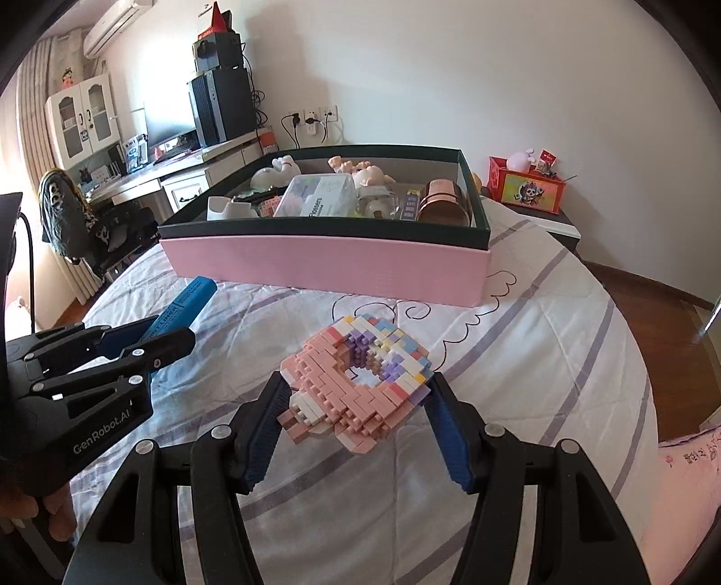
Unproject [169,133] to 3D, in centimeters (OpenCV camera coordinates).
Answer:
(-109.8, -103.7, 112.1)

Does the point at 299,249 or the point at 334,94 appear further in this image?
the point at 334,94

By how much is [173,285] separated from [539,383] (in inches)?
12.26

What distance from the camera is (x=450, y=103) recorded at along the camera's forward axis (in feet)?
3.106

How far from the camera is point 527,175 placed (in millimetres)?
899

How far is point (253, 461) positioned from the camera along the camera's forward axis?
0.066 m

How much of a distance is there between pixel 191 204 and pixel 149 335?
0.566 feet

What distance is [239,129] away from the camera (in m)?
1.031

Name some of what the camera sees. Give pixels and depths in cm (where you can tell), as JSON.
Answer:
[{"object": "red box", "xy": [527, 185], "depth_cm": 92.6}, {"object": "chair", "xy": [68, 212]}, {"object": "highlighter", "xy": [194, 293], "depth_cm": 16.6}, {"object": "model", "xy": [329, 378], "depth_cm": 10.2}]

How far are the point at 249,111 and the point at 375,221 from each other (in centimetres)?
138.8

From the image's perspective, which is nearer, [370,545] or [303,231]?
[370,545]

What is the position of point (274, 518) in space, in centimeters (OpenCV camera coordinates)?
(-3.6, 9.5, 9.5)

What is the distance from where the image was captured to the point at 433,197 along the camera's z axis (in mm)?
210

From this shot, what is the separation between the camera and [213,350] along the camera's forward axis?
0.171 meters

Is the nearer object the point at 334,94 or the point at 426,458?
the point at 426,458

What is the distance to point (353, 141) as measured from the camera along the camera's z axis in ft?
3.923

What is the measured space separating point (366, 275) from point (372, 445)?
119 millimetres

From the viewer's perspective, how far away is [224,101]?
869 millimetres
